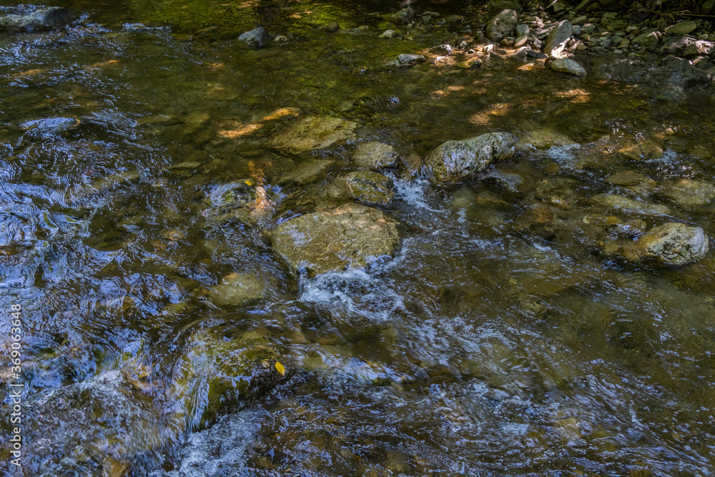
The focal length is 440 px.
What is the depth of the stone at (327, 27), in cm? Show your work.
Edge pixels: (318, 29), (337, 22)
Physical size ≈ 36.0 cm
Size in pixels = √((337 - 318)² + (29 - 22)²) = 20 px
Depth = focal length · physical size / size in pixels = 440 · 36.0 / 20 = 792.0 cm
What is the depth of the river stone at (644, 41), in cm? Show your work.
Edge pixels: (631, 41), (659, 41)
Physical size ≈ 40.5 cm
Size in pixels = 659 - 631 = 28 px
Depth = focal length · physical size / size in pixels = 440 · 40.5 / 28 = 636.4 cm
